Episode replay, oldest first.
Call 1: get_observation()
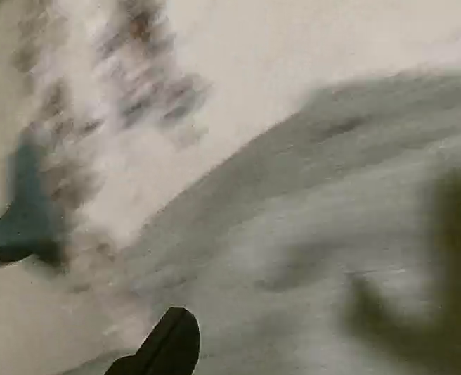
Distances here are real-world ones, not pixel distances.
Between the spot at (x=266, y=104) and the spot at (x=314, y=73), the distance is 5.5 cm.
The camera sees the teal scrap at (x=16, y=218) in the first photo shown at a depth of 105.5 cm.
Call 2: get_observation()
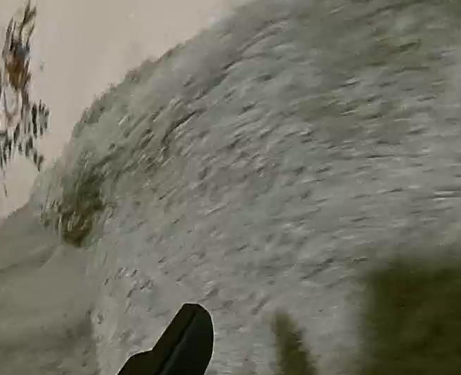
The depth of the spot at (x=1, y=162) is 56.3 cm.
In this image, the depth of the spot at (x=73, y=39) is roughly 40.0 cm.
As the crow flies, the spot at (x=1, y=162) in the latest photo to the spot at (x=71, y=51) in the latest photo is 25.5 cm.
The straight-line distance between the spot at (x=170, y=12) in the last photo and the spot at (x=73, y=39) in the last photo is 15.9 cm.
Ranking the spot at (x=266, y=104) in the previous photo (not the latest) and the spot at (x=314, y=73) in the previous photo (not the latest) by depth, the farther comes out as the spot at (x=266, y=104) in the previous photo (not the latest).
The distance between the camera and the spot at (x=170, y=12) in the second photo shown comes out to 29.4 cm.
